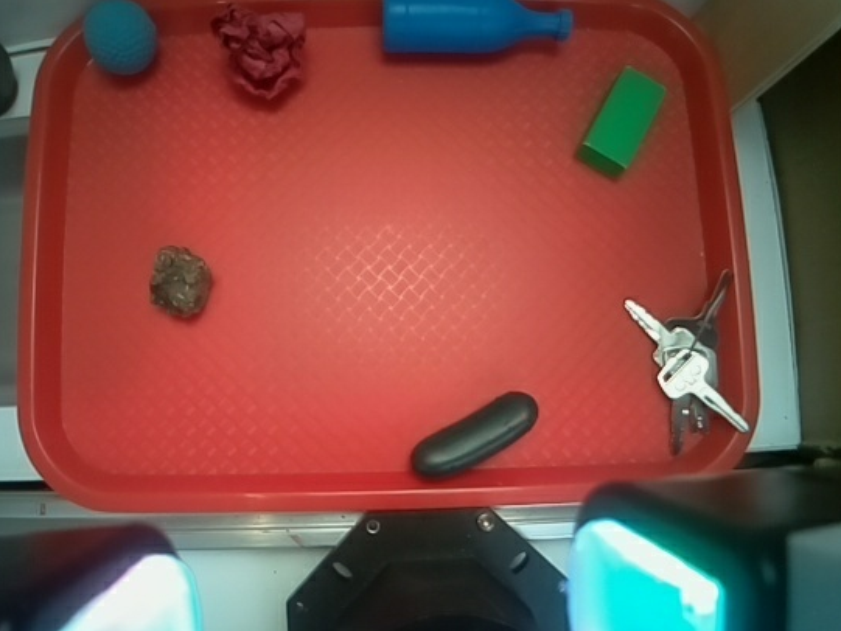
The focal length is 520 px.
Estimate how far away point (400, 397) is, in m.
0.29
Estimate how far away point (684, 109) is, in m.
0.30
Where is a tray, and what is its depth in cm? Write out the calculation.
Pixel: (409, 241)
Opposite edges: (24, 254), (745, 254)
Span in the image = 745 - 24 = 721 px
Real span ≈ 42.1 cm
Distance from the camera = focal length * real span / span in the image = 520 * 42.1 / 721 = 30.4 cm
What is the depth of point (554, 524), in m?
0.29
